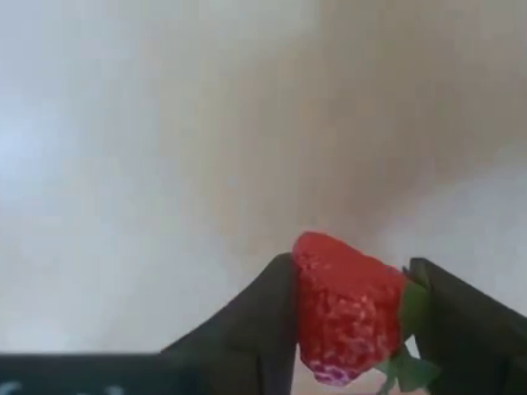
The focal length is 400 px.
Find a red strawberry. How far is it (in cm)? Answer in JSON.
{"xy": [350, 287], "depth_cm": 8.6}
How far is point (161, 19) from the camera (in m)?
0.091
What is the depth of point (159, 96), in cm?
10.1
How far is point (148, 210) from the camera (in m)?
0.120
